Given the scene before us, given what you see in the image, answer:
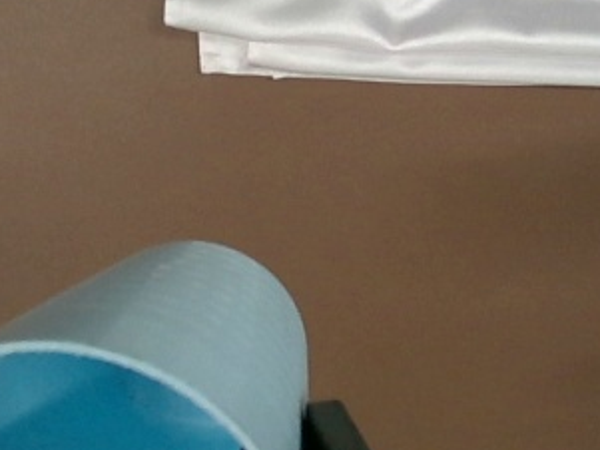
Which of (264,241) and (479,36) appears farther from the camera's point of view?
(264,241)

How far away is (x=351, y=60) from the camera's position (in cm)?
46.9

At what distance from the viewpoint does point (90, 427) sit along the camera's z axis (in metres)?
0.195

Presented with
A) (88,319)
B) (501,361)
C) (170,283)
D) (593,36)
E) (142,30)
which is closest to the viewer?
(88,319)

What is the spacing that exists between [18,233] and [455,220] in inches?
11.25

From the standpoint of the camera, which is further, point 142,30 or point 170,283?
point 142,30

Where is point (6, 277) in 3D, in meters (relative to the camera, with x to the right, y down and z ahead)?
(-0.194, 0.034, 0.531)

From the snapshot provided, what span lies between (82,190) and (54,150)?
0.031 m

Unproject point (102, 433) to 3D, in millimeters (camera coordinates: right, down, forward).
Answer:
(-48, 51, 197)

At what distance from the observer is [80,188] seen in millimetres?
511

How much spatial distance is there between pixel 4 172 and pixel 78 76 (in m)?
0.081

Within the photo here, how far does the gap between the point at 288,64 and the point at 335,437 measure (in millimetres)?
355

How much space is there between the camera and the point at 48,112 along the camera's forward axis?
500 millimetres

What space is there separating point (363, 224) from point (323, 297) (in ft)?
0.186

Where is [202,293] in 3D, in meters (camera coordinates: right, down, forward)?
(-0.019, 0.013, 0.154)

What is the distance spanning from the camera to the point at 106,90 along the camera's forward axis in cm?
49.3

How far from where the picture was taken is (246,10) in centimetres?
46.1

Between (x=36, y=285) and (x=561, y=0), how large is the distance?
384 millimetres

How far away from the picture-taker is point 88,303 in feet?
0.459

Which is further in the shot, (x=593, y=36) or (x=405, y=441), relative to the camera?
(x=405, y=441)

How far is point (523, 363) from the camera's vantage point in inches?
20.34

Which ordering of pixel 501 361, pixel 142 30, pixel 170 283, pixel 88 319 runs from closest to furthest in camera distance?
pixel 88 319 < pixel 170 283 < pixel 142 30 < pixel 501 361

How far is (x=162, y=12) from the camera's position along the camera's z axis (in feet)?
1.567
